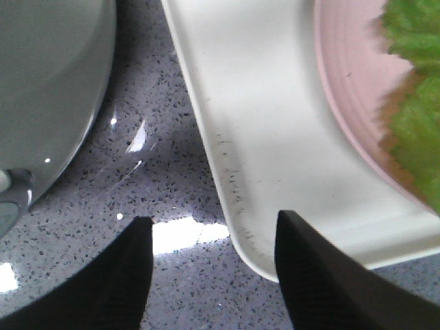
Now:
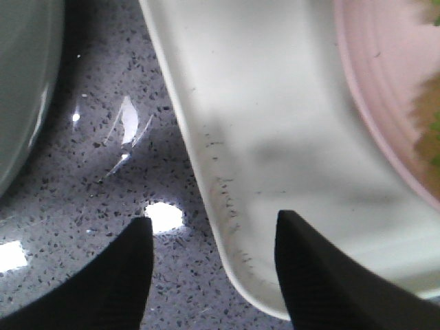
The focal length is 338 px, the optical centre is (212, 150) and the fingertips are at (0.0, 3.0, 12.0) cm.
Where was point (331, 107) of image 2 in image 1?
[315, 113]
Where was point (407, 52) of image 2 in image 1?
[371, 73]
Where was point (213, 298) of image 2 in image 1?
[221, 270]
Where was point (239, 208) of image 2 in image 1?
[243, 194]
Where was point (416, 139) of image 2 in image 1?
[379, 138]
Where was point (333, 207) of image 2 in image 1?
[317, 193]
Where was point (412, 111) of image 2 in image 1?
[376, 117]
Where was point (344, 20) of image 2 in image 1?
[321, 47]
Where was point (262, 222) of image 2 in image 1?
[262, 206]
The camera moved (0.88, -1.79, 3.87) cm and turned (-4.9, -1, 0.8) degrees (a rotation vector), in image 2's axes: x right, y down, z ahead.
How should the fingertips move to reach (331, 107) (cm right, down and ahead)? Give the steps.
Match in image 1: (315, 113)
Lens distortion: small
Without the rotation = (315, 113) rotated by (4.9, 1, -0.8) degrees = (322, 82)
Disparity in y = 82 - 107 = -25 px
Pixels from centre = 82 - 150 = -68 px
Depth = (focal length · move down - pixels from centre · move ahead) / disparity = (338 · (-1.79) - (-68) · 3.87) / (-25) = (-605.02 - (-263.16)) / (-25) = -341.86 / (-25) = 13.7 cm
Right of the camera = (x - centre x) · depth / focal length = (331 - 212) · 13.7 / 338 = 4.8 cm
Down from the camera = (y - centre y) · depth / focal length = (107 - 150) · 13.7 / 338 = -1.7 cm
Offset = (right, down, depth) - fingertips = (4.8, -1.7, 13.7) - (0.0, 3.0, 12.0) = (4.8, -4.7, 1.7) cm
Between the fingers? no
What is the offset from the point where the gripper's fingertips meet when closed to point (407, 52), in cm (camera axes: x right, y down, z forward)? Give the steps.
Match in image 1: (371, 73)
Lens distortion: small
Without the rotation = (371, 73) rotated by (4.9, 1, -0.8) degrees = (381, 39)
Disparity in x = 381 - 407 = -26 px
Pixels from centre = 381 - 212 = 169 px
Depth = (focal length · move right - pixels from centre · move ahead) / disparity = (338 · 0.88 - 169 · 3.87) / (-26) = (297.44 - 654.03) / (-26) = -356.59 / (-26) = 13.7 cm
Right of the camera = (x - centre x) · depth / focal length = (407 - 212) · 13.7 / 338 = 7.9 cm
Down from the camera = (y - centre y) · depth / focal length = (52 - 150) · 13.7 / 338 = -4.0 cm
Offset = (right, down, depth) - fingertips = (7.9, -4.0, 13.7) - (0.0, 3.0, 12.0) = (7.9, -7.0, 1.7) cm
Between the fingers? no
